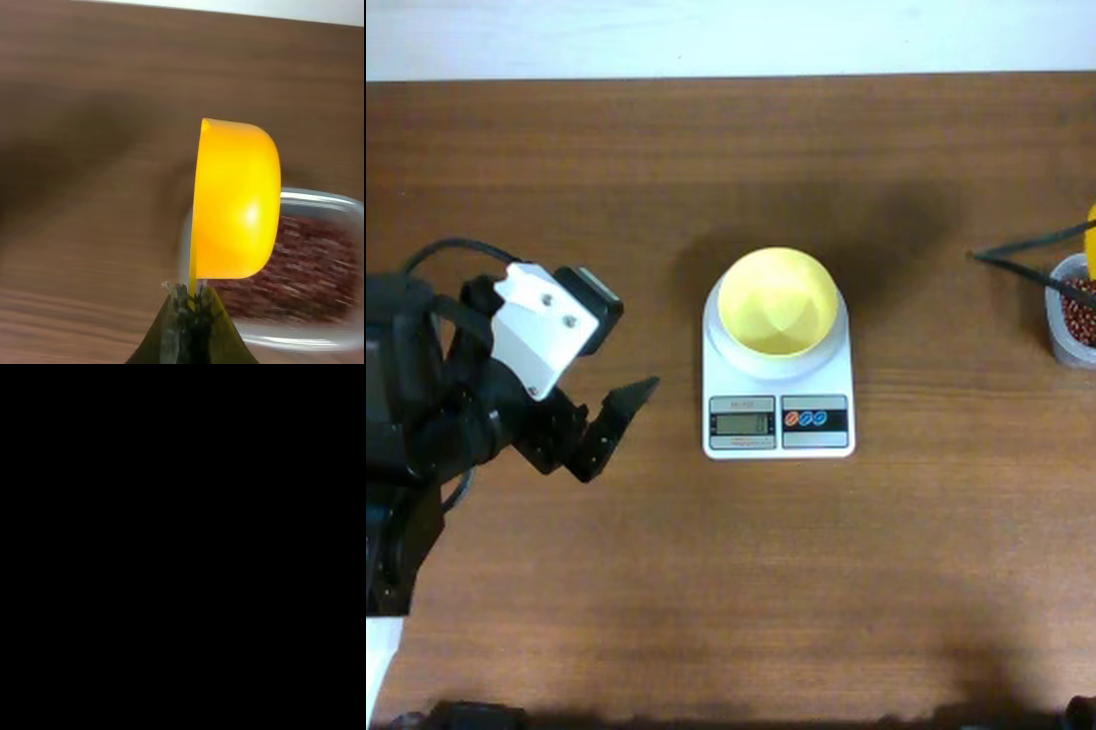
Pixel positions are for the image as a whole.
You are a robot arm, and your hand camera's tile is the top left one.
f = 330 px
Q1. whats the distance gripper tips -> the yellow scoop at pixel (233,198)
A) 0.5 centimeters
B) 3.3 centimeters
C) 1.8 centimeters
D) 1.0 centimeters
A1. B

